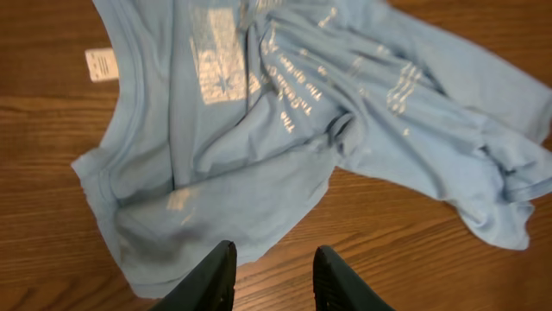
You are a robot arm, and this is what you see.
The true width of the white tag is 0.023 m.
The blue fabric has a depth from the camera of 0.292 m.
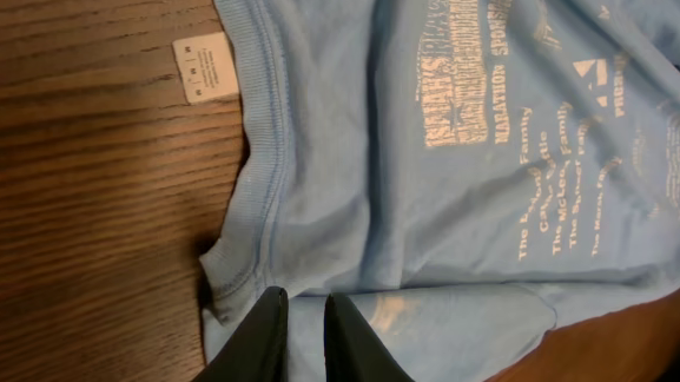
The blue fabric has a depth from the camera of 0.229 m.
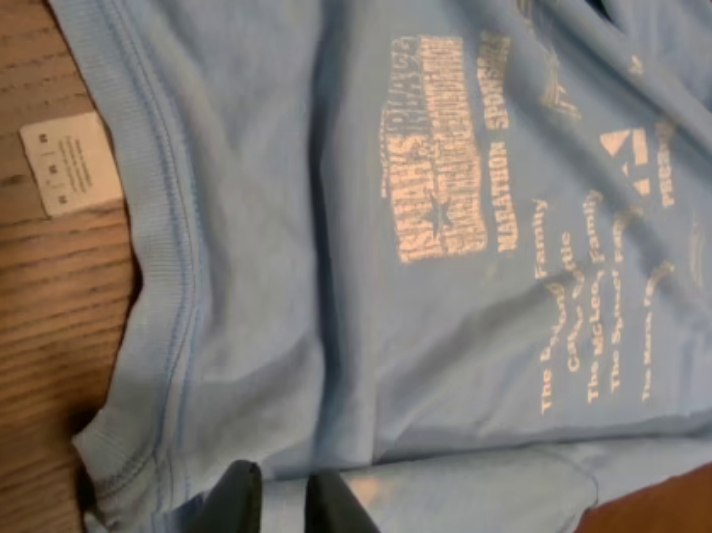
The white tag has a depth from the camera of 0.158 m.
